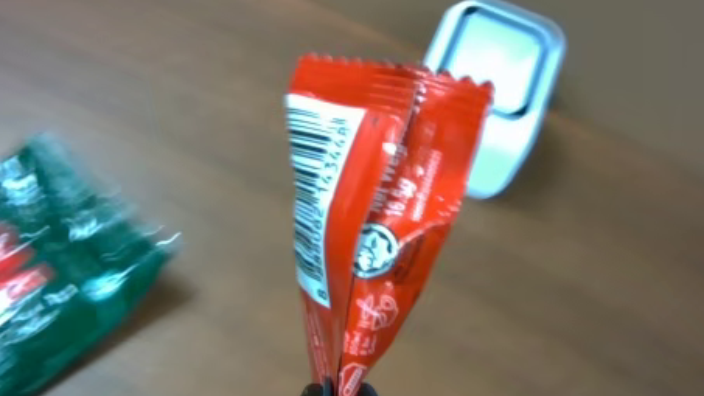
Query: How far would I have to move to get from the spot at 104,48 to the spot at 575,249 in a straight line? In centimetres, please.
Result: Best guess: 40.9 cm.
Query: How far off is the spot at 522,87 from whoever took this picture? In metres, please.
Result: Close to 0.372 m.
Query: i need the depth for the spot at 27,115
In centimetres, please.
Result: Its depth is about 35.8 cm.
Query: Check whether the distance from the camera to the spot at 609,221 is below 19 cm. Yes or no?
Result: no
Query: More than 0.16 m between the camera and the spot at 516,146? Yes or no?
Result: yes
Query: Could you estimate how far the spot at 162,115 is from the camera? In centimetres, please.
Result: About 38.4 cm from the camera.
